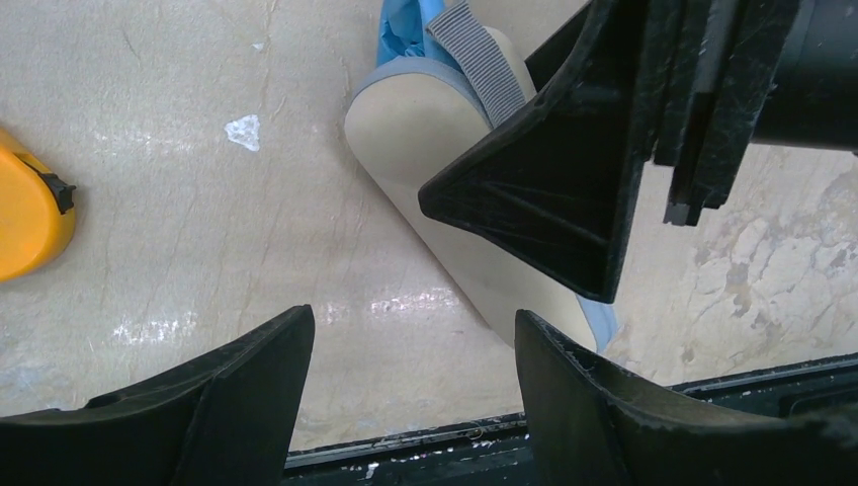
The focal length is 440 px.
Question: Answer left or right: which side of the grey strap at pixel x=454, y=27 is the hand on in the photo? Format: JSON
Answer: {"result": "left"}

Question: Left or right: which way does the grey strap at pixel x=454, y=27 travel to reach the tape measure at pixel x=36, y=207 in this shot? Format: JSON
Answer: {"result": "left"}

Question: Where is the grey strap at pixel x=454, y=27 vertically in the frame compared to the tape measure at pixel x=36, y=207, up or down? Format: JSON
Answer: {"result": "up"}

